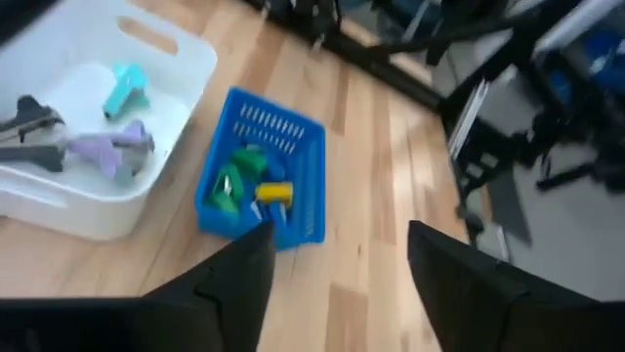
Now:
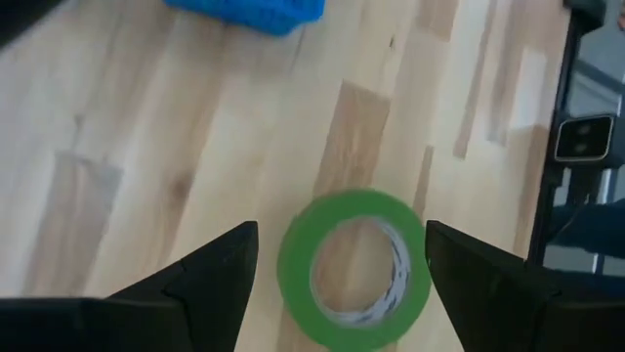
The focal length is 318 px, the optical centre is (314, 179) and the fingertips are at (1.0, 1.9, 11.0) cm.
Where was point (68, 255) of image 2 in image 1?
out of view
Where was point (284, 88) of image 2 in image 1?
[287, 294]
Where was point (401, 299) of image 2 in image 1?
out of view
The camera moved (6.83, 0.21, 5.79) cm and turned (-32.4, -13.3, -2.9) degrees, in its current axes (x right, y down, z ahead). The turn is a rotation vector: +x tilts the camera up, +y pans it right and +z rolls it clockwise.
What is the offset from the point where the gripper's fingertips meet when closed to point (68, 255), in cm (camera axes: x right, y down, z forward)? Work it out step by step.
In image 1: out of view, so can't triangulate
Depth by eye ≈ 19.9 cm
Right of the camera ≈ -15.6 cm
Down from the camera ≈ 4.9 cm
Offset = (right, down, depth) − fingertips = (-15.6, 4.9, 19.9) − (1.0, 1.9, 11.0) = (-16.6, 3.0, 8.9) cm
Is that point where the fingertips would close? no
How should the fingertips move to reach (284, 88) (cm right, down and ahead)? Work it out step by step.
In image 1: (287, 294)
Lens distortion: small
Without the rotation = (287, 294) rotated by (32.4, 13.3, 2.9) degrees = (362, 108)
Parallax in x = 362 − 284 = 78 px
Pixels from centre = 362 − 314 = 48 px
Depth = (focal length × move right − pixels from centre × move ahead) / parallax = (318 × 6.83 − 48 × 5.79) / 78 = (2171.94 − 277.92) / 78 = 1894.02 / 78 = 24.3 cm
Right of the camera = (x − centre x) × depth / focal length = (284 − 314) × 24.3 / 318 = -2.3 cm
Down from the camera = (y − centre y) × depth / focal length = (88 − 179) × 24.3 / 318 = -7.0 cm
Offset = (right, down, depth) − fingertips = (-2.3, -7.0, 24.3) − (1.0, 1.9, 11.0) = (-3.3, -8.9, 13.3) cm
Is that point where the fingertips would close? no
